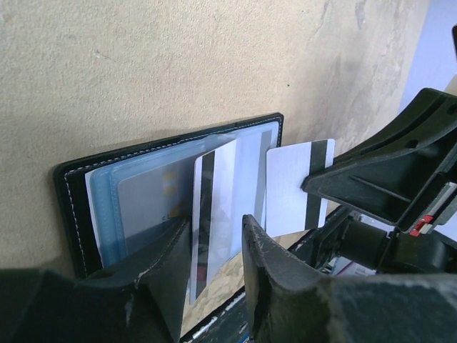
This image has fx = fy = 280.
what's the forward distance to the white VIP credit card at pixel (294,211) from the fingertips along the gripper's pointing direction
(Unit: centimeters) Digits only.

4.9

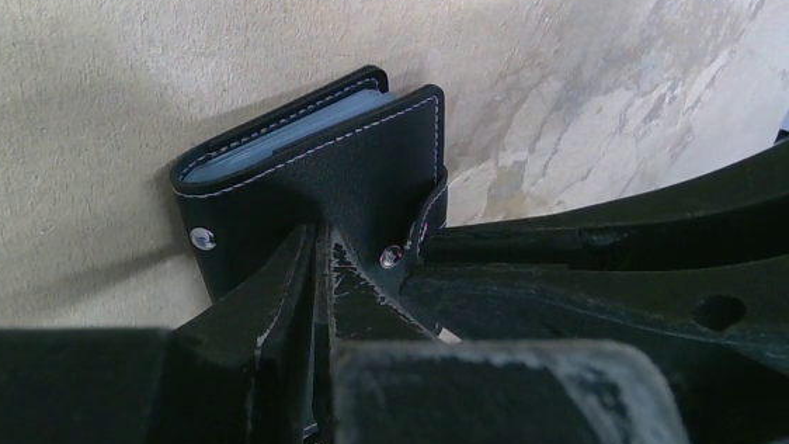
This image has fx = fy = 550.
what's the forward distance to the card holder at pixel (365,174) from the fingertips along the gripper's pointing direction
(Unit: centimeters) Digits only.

1.5

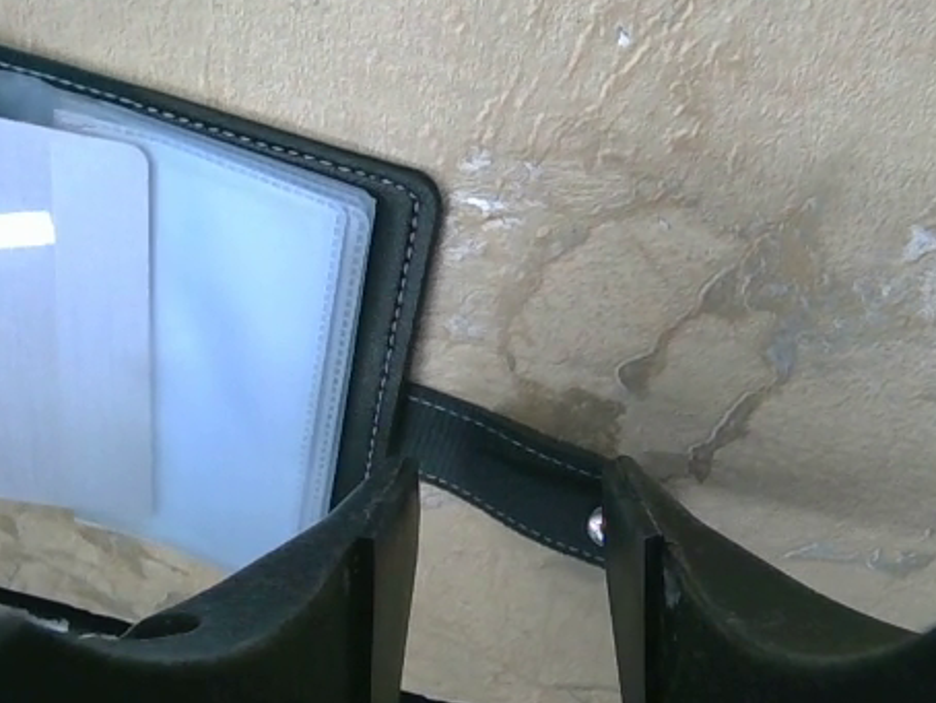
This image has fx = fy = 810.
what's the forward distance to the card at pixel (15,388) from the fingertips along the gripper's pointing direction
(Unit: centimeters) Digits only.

2.6

